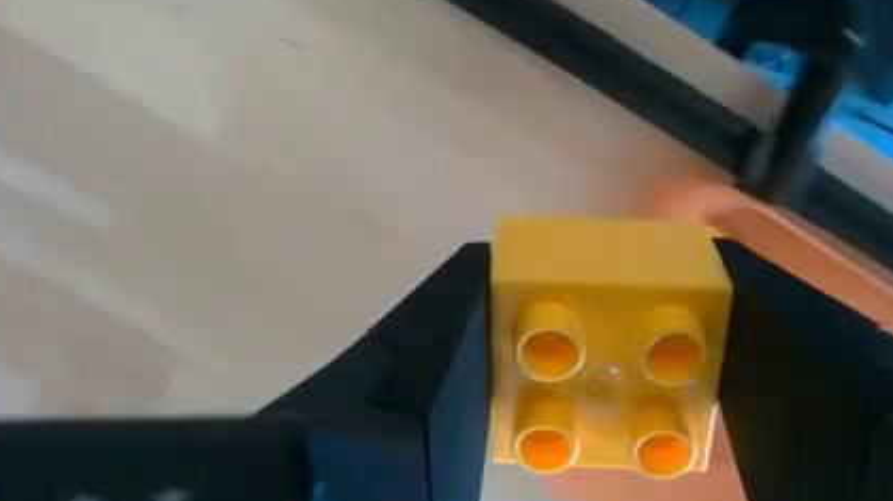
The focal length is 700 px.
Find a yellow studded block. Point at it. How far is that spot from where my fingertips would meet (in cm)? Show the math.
Where the fingertips would meet: pixel (587, 284), depth ≈ 10.9 cm
Yellow studded block: pixel (610, 286), depth ≈ 8.9 cm
Ahead = object depth − fingertip depth = 8.9 − 10.9 = -2.0 cm
Right of the fingertips ≈ 0.1 cm
Down from the fingertips ≈ -0.3 cm
Total distance = √(ahead² + right² + down²) = √((-2.0)² + 0.1² + (-0.3)²) = 2.0 cm
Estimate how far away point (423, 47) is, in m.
0.276
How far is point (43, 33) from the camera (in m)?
0.269
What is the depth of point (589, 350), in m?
0.092
